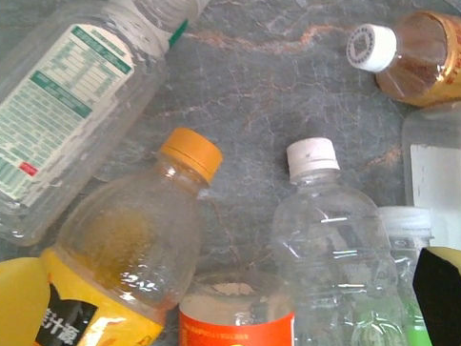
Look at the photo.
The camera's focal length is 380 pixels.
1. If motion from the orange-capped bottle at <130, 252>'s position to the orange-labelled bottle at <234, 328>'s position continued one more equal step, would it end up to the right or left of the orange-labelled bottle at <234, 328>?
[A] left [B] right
B
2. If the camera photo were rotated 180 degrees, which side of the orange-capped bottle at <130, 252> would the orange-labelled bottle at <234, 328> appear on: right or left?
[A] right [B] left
B
